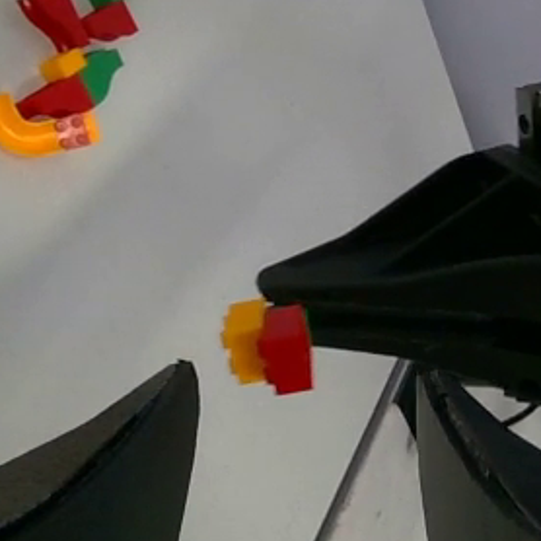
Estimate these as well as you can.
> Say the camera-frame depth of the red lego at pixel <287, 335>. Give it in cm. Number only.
18.2
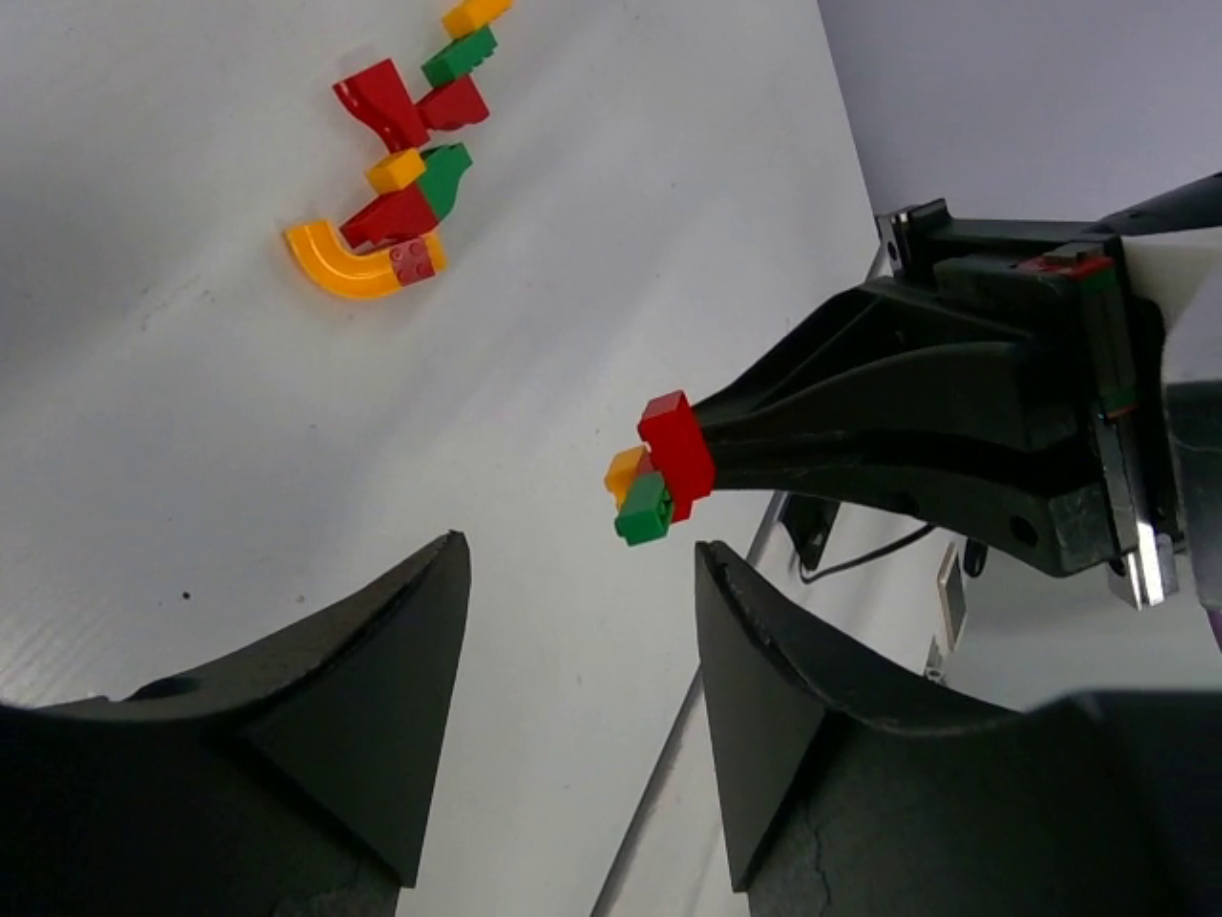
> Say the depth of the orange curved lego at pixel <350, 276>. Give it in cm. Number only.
27.2
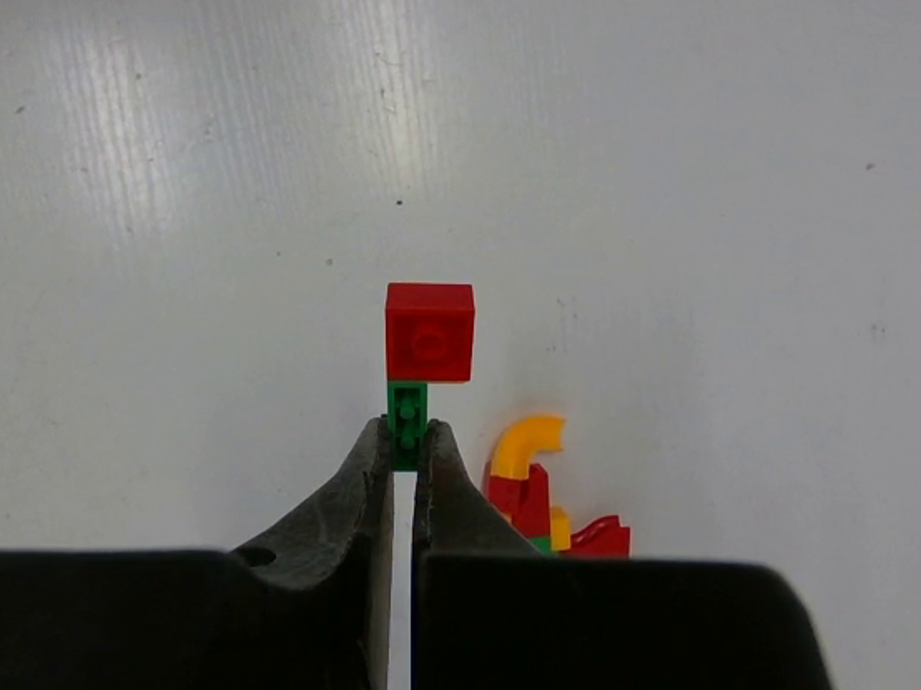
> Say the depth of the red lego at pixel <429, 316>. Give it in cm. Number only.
11.6
